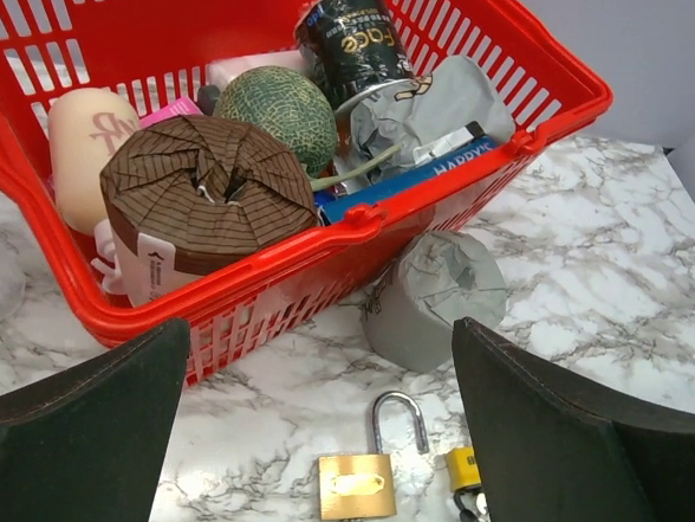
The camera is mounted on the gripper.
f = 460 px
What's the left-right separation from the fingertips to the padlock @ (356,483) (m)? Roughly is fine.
Right by 0.02 m
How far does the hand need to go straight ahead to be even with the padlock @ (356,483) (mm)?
33 mm
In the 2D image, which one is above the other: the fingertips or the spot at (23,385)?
The fingertips
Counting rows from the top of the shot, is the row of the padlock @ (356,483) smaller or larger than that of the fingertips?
Larger
